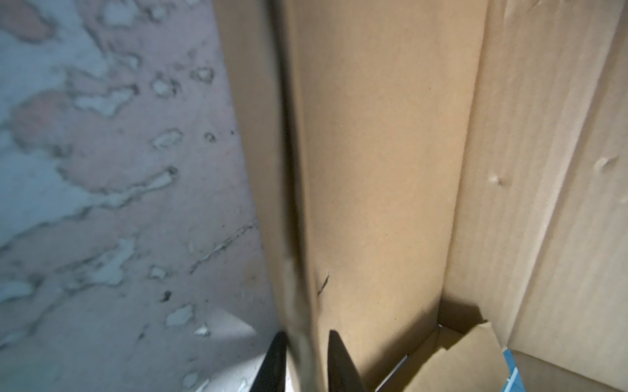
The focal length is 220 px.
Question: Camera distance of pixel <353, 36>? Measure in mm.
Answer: Around 79 millimeters

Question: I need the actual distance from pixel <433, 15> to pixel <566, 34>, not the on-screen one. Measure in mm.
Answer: Around 76 millimeters

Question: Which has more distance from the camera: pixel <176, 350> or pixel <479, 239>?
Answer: Pixel <479, 239>

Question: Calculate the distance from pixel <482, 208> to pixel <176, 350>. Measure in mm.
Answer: Around 195 millimeters

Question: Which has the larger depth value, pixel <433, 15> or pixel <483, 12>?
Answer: Pixel <483, 12>

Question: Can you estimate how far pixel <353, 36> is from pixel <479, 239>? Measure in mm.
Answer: Around 161 millimeters

